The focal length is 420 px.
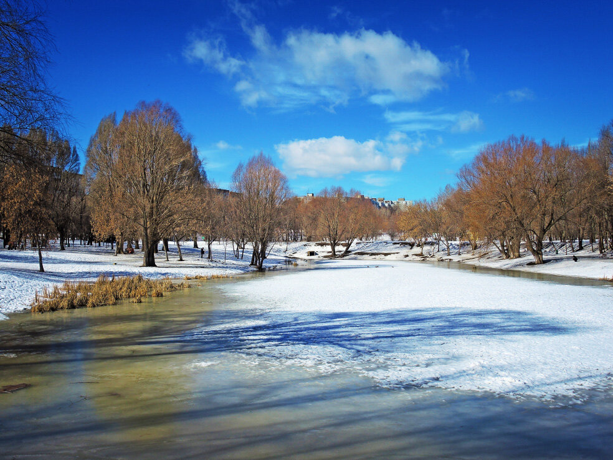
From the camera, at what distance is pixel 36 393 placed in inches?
248

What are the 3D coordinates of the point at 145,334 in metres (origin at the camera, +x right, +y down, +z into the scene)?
(-4.07, 2.64, 10.52)

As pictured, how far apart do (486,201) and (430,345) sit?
35170 mm

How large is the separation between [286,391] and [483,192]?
39.3m

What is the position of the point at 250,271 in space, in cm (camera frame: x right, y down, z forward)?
(-491, 361, 3619)

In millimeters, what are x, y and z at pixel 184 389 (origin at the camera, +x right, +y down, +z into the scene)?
(-1890, 2467, 6418)

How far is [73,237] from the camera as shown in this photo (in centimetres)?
6525

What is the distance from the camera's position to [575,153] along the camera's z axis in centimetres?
4347

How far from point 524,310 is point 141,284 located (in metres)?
16.5

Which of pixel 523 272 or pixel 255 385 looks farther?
pixel 523 272

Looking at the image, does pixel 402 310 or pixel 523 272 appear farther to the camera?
pixel 523 272

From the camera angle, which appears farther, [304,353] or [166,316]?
[166,316]

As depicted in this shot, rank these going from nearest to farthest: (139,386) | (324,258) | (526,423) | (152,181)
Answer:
(526,423), (139,386), (152,181), (324,258)

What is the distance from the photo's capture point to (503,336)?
9.40m

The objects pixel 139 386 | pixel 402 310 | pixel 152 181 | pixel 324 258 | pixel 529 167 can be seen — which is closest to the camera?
pixel 139 386

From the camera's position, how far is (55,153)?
9969 millimetres

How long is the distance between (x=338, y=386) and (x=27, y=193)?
64.9 feet

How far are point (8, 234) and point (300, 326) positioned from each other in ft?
93.5

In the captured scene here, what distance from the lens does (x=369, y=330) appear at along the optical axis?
413 inches

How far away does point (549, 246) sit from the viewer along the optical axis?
5697 centimetres

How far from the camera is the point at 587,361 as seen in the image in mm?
7547

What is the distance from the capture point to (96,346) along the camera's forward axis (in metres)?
9.36

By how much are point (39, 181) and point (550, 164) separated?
4089cm
